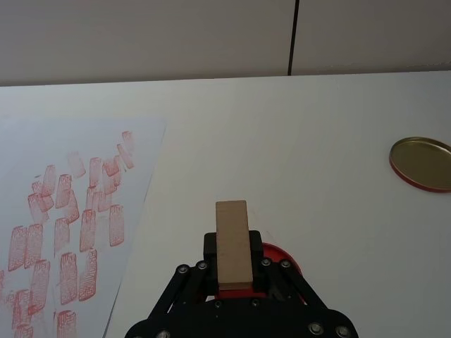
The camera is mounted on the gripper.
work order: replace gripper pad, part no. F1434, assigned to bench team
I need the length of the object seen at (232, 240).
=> 4.8 cm.
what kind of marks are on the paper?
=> faded red rectangular prints
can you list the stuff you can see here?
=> a sheet of paper, a wooden block, a black gripper, a round lid, something red behind the gripper, a white table and a wall.
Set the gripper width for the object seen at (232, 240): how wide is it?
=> 1.8 cm.
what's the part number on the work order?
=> the part number is F1434.
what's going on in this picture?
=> a black gripper is holding a small wooden block over a white table, with a sheet of red-marked paper on the left and a round gold-coloured lid on the right.
